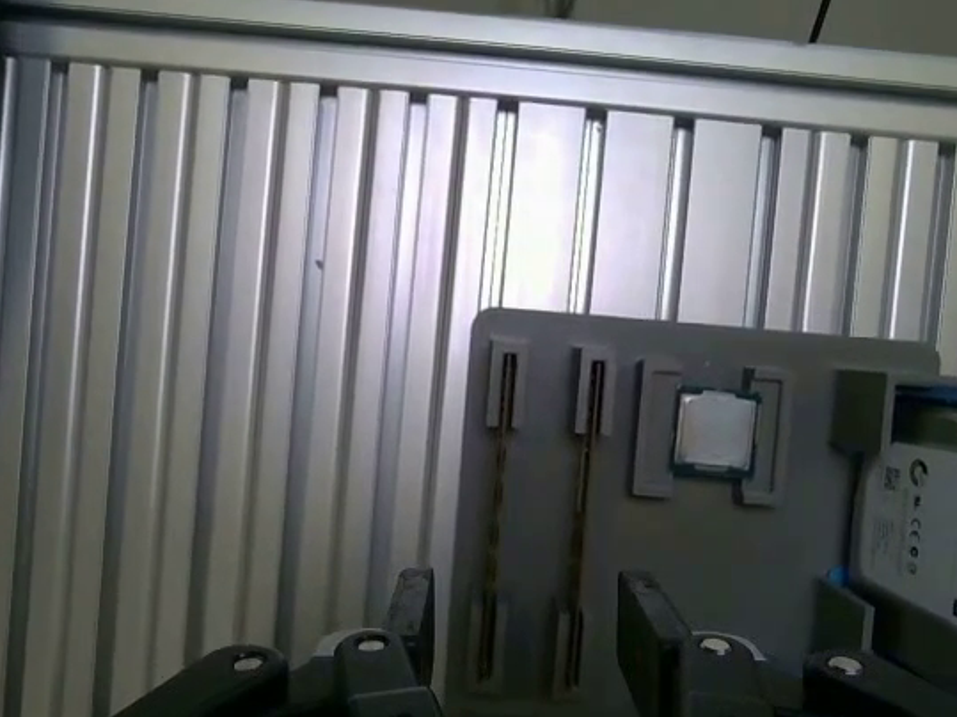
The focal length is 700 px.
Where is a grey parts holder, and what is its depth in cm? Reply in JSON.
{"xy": [576, 490], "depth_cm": 30.4}
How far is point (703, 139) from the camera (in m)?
0.31
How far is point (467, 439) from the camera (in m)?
0.30
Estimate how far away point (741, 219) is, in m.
0.31
